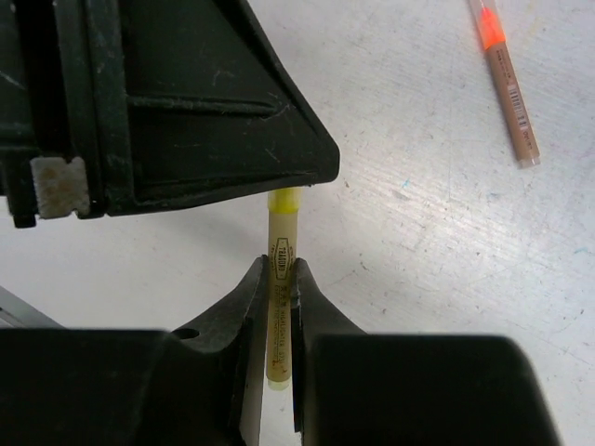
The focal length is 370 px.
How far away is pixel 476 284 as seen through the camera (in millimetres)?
237

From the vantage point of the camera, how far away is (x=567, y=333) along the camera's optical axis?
22.7cm

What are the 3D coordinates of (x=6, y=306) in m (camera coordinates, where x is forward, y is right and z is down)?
(0.305, -0.247, 0.066)

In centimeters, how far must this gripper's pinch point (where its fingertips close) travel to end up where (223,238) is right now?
12.9

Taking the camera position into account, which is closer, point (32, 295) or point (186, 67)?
point (186, 67)

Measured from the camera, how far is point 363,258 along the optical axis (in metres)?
0.250

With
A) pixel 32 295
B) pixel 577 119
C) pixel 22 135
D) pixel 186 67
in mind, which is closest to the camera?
pixel 22 135

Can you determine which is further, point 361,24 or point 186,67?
point 361,24

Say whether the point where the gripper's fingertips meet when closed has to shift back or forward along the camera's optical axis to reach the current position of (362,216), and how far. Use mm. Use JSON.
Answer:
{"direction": "forward", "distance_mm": 101}

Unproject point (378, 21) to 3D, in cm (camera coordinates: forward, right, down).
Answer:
(24.8, 5.6, -14.2)

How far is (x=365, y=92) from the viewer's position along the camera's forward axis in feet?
0.820

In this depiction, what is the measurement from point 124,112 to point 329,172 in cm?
7.4

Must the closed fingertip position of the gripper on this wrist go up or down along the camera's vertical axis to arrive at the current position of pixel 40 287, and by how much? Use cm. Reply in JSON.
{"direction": "down", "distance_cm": 3.2}

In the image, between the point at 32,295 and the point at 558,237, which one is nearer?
the point at 558,237

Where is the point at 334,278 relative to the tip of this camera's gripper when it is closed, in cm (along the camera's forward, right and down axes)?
(10.4, 3.2, 1.8)

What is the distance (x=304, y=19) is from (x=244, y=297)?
23.0 cm

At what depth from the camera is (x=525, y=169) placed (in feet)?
0.760

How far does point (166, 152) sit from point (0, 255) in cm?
31.2

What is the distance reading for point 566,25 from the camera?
0.746 ft

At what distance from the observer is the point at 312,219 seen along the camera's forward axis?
0.257 meters

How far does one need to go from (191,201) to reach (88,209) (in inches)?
0.95

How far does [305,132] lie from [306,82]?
0.158 meters

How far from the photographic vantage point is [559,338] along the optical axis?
0.228 m

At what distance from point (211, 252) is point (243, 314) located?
18.7 cm

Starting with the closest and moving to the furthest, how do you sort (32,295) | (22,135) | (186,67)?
(22,135)
(186,67)
(32,295)

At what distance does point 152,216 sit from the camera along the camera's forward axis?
27.9 cm

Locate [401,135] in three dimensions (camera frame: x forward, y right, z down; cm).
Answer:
(24.6, 7.0, -6.3)
